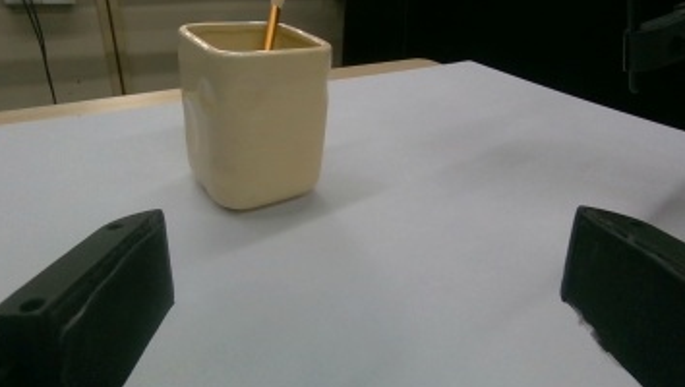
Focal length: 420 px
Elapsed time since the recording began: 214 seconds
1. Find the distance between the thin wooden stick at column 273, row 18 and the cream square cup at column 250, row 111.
9.6 cm
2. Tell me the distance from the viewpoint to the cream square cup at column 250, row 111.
24.6 cm
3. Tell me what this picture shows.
A cream squarish cup with a thin stick-like object in it stands on a white surface, with two dark gripper fingers at the left and right edges.
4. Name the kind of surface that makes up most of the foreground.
It is a flat, plain white tabletop or sheet covering a table.
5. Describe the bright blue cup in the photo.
The cup is not blue; it is cream-coloured, with a squarish shape and rounded corners.
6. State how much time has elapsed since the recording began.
214 seconds have elapsed since the recording began.
